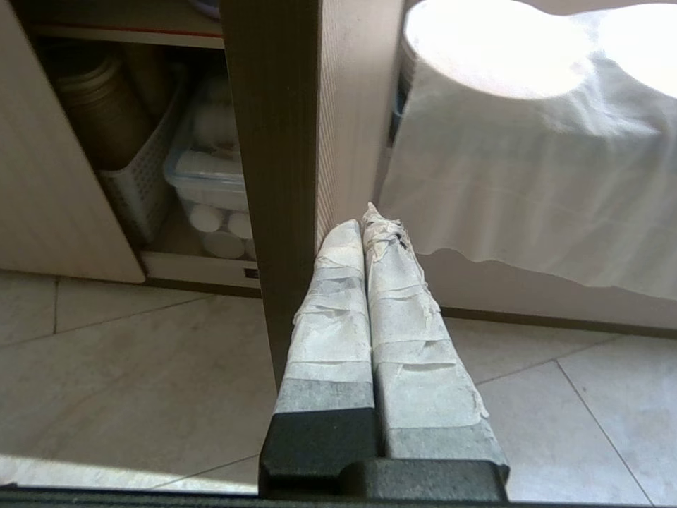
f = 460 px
Which object, the white cloth at pixel <577, 176> or pixel <26, 374>, has more distance to the camera?
pixel <26, 374>
Can you tell if pixel <513, 295> is closer to the camera than pixel <635, 174>? (Y/N)
N
pixel <623, 309> vs pixel <657, 168>, which is further away
pixel <623, 309>
